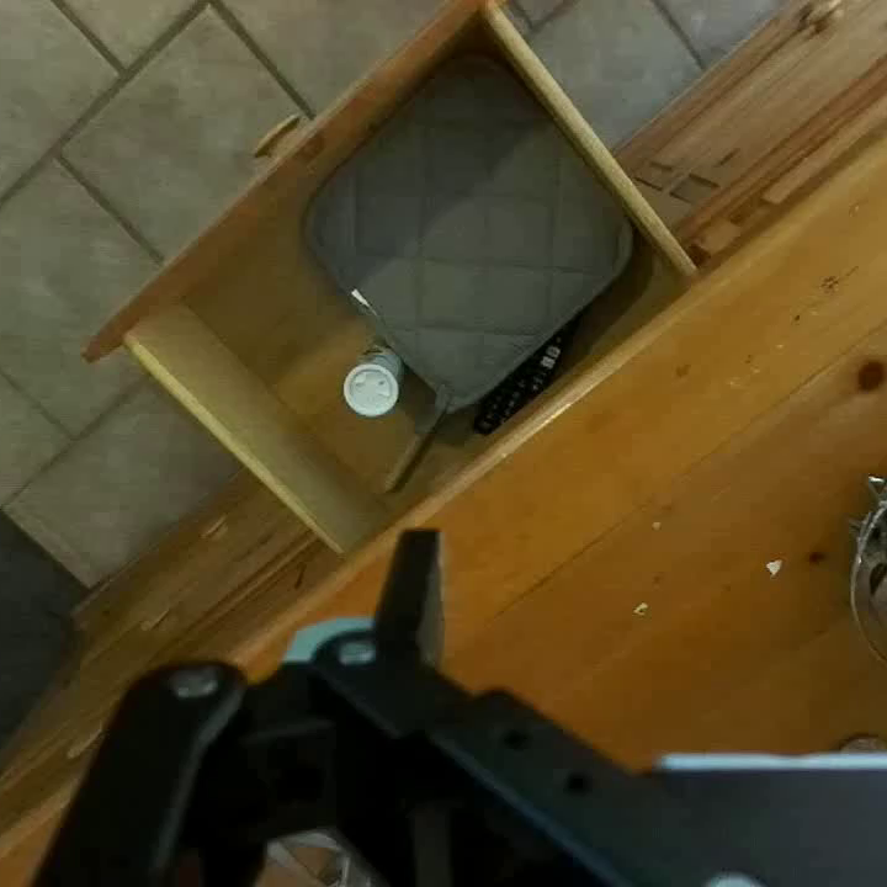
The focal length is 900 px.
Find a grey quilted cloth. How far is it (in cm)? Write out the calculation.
Location: (467, 226)
Edges: (382, 130), (555, 331)
Span in pixels = sqrt((555 - 382)^2 + (331 - 130)^2) = 265 px
True span: about 20.2 cm
Distance from the camera = focal length * true span / span in pixels = 900 * 20.2 / 265 = 68.6 cm
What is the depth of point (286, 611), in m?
0.565
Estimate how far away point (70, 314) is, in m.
1.345
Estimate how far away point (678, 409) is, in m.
0.525
